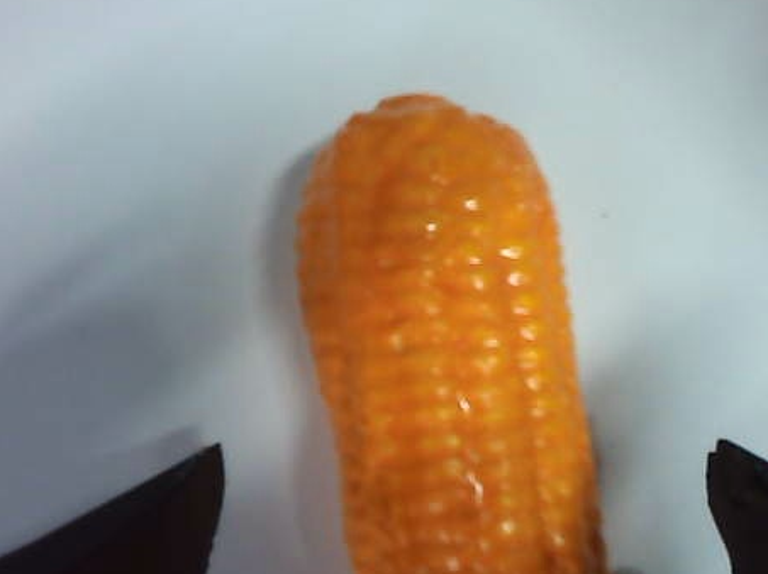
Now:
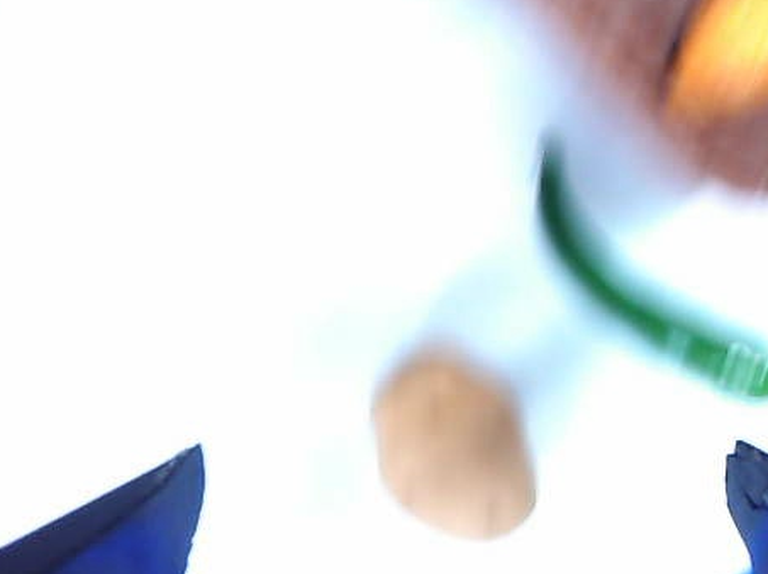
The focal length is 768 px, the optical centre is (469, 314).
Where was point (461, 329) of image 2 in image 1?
out of view
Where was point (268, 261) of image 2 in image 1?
out of view
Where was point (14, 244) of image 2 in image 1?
out of view
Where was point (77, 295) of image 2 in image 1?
out of view
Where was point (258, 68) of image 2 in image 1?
out of view
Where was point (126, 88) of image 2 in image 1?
out of view
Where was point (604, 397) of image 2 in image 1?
out of view
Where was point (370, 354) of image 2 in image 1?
out of view
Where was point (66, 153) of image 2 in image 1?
out of view
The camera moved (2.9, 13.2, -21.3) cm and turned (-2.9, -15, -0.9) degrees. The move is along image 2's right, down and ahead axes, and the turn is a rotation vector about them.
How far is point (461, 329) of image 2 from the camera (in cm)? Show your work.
In image 1: out of view, so can't triangulate
Depth: about 36.2 cm
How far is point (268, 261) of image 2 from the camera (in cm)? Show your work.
In image 1: out of view, so can't triangulate
Depth: about 38.0 cm
